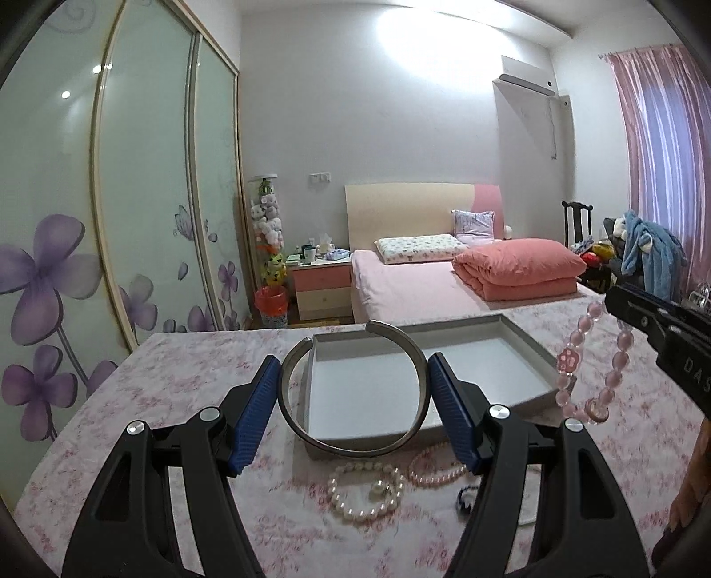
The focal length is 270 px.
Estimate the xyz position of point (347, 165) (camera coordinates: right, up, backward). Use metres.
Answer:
(-0.062, 1.031, -2.124)

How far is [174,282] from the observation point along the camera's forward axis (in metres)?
1.122

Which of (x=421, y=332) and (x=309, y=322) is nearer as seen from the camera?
(x=421, y=332)

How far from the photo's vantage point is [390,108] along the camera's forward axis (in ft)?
6.511

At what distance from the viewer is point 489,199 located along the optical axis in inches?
87.49

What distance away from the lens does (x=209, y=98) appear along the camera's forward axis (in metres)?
1.321

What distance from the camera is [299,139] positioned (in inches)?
79.48

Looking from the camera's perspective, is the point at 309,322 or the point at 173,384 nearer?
the point at 173,384

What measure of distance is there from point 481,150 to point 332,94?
1448mm

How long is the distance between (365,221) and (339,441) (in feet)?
6.942

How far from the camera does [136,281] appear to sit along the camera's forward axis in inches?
32.29

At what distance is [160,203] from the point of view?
0.995 meters

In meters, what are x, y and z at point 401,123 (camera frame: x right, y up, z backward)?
(0.400, 1.424, -2.037)

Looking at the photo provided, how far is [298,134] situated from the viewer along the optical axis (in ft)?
6.562

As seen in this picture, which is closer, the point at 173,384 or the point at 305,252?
the point at 173,384

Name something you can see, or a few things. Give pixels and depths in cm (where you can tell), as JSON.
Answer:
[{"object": "white pearl bracelet", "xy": [367, 494]}, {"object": "bed", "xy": [422, 289], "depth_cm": 144.9}, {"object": "silver open cuff bangle", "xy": [351, 447]}, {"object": "thin pink bead strand", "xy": [438, 471]}, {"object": "grey tray", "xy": [525, 340], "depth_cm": 35.8}, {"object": "nightstand", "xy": [322, 287], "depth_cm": 207.9}]

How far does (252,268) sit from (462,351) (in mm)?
2171

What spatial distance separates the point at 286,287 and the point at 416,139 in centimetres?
168.9
